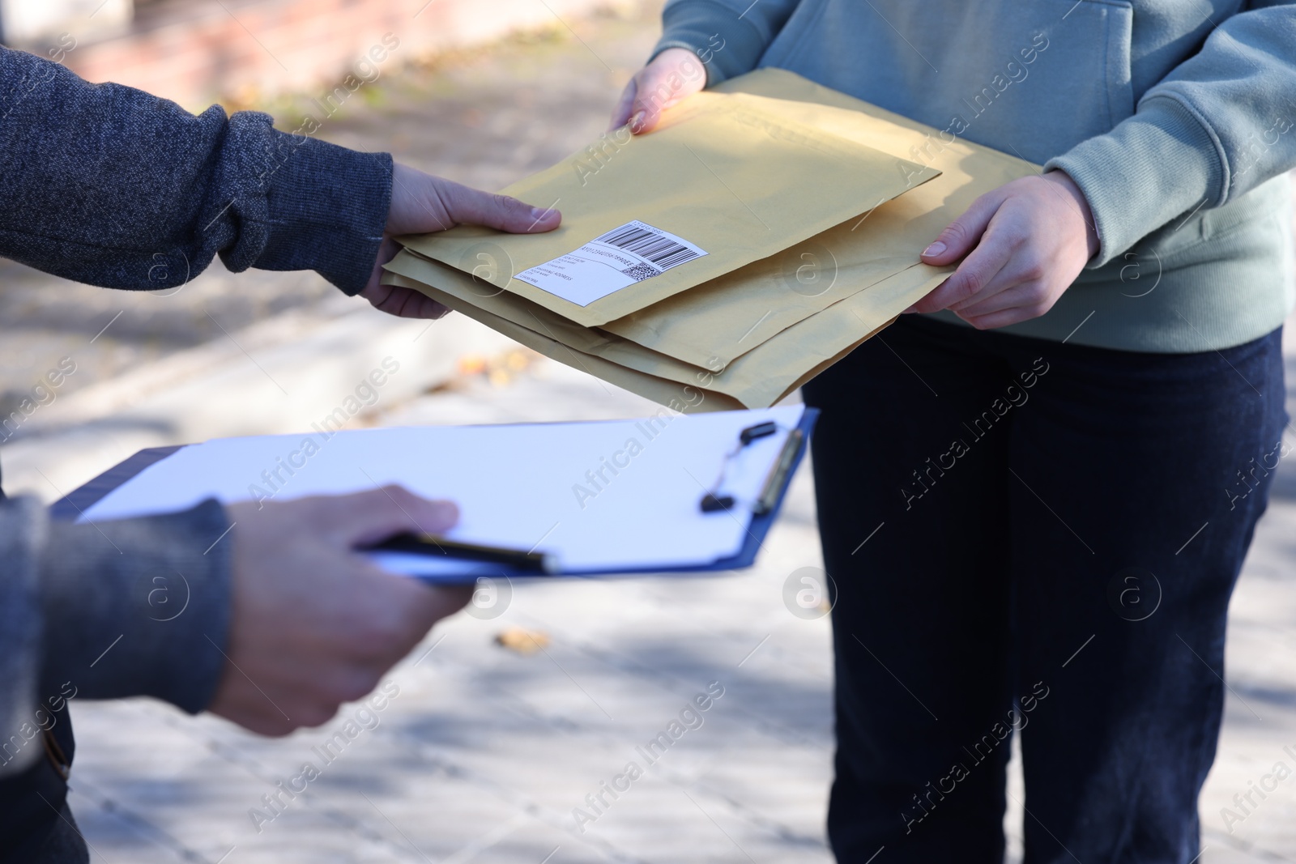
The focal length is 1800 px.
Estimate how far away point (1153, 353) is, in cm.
98.2
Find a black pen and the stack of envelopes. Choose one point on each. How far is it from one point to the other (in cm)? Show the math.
Black pen: at (468, 552), depth ≈ 69.8 cm
Stack of envelopes: at (717, 245), depth ≈ 91.5 cm
Difference in the image plane ≈ 17.6 cm
Depth difference = 91.5 − 69.8 = 21.7 cm
Total distance = √(difference in the image plane² + depth difference²) = √(17.6² + 21.7²) = 27.9 cm
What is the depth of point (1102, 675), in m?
1.055
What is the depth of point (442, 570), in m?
0.692
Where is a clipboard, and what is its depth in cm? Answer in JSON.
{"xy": [564, 566], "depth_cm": 68.6}
